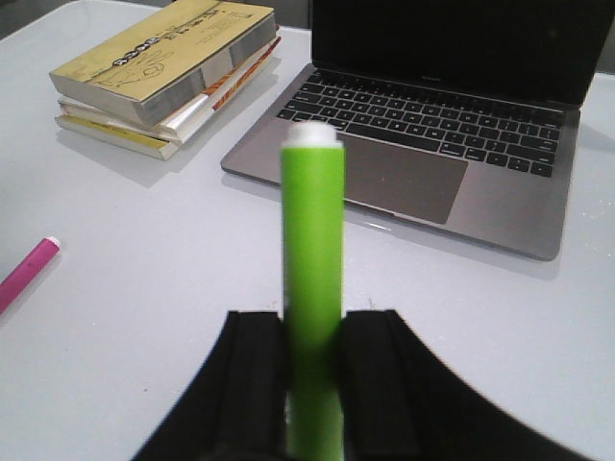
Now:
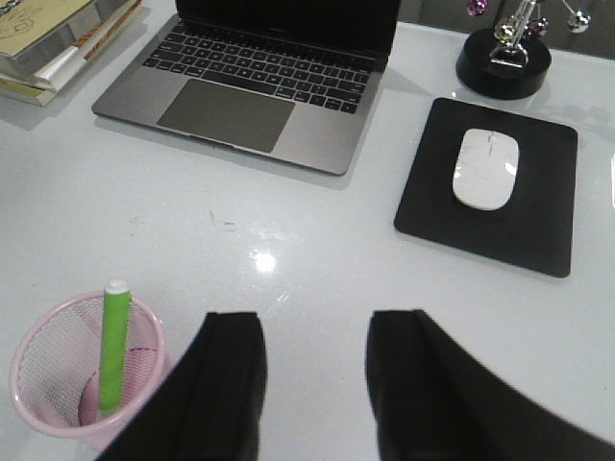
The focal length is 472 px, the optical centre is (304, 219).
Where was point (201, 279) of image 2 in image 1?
hidden
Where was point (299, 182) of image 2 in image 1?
[487, 266]
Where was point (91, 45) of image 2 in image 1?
[221, 94]
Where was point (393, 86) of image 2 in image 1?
[590, 145]
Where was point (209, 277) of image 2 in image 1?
hidden
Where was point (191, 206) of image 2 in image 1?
[344, 291]
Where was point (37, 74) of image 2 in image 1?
[164, 123]
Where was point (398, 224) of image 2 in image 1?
out of view
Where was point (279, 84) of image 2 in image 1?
[442, 140]
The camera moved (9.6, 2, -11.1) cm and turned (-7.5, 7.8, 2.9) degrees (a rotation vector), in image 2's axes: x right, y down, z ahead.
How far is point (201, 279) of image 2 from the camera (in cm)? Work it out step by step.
Match in image 1: hidden, so can't triangulate
Estimated depth ≈ 42.8 cm
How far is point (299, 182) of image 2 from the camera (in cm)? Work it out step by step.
Match in image 1: (487, 266)
Lens distortion: small
Without the rotation = (487, 266) rotated by (7.5, -7.8, -2.9) degrees = (416, 196)
Shift in x = 416 − 299 = 117 px
Pixels from centre = 416 − 304 = 112 px
Depth = (focal length × move right − pixels from centre × move ahead) ÷ shift = (472 × 9.6 − 112 × (-11.1)) ÷ 117 = (4531.2 − (-1243.2)) ÷ 117 = 5774.4 ÷ 117 = 49.4 cm
